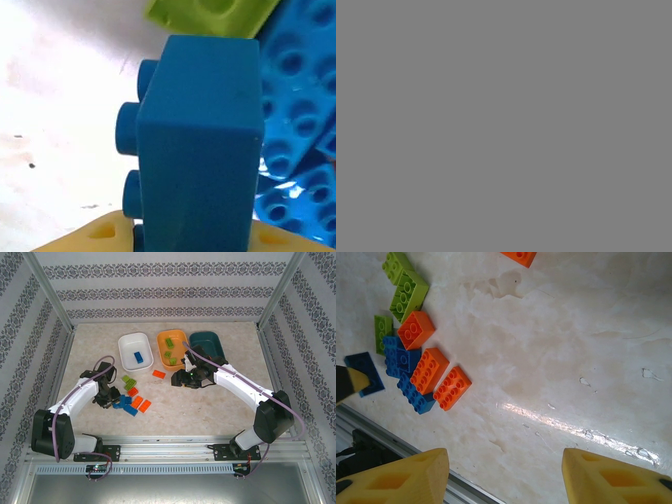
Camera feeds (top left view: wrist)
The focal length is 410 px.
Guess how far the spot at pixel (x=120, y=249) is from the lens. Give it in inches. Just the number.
3.0
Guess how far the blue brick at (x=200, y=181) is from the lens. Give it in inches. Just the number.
2.6
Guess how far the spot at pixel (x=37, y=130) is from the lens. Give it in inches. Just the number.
5.8
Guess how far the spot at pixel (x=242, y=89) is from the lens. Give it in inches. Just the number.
2.7
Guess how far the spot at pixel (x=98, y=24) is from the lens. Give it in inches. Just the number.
5.0
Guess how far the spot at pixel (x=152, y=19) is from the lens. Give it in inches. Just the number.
4.5
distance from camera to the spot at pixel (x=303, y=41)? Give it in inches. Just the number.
4.4
